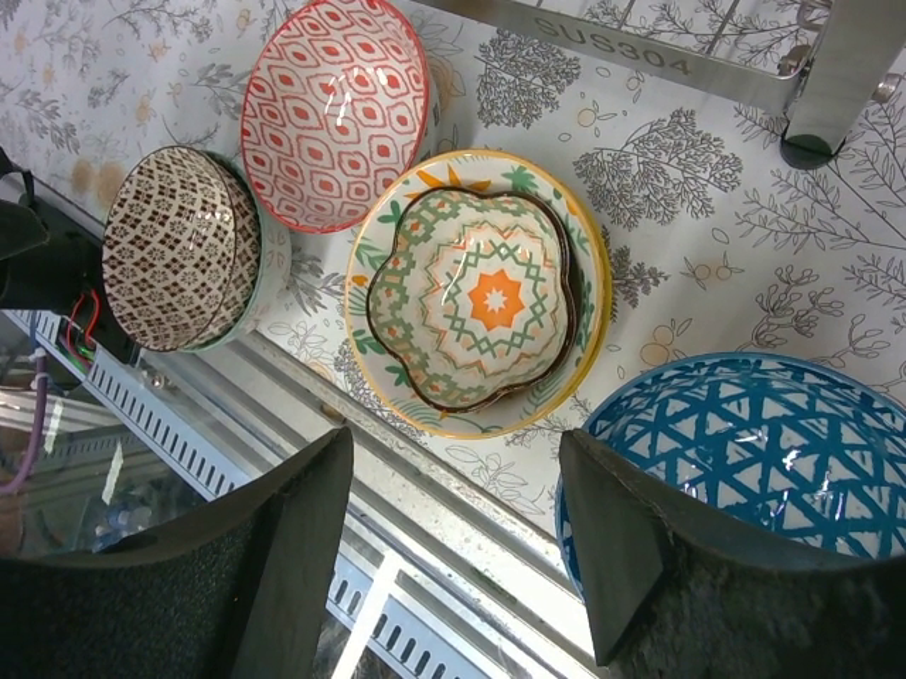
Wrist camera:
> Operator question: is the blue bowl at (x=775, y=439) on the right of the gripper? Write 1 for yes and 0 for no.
1
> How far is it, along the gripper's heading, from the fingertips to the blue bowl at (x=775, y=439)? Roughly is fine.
0.02 m in the pointing direction.
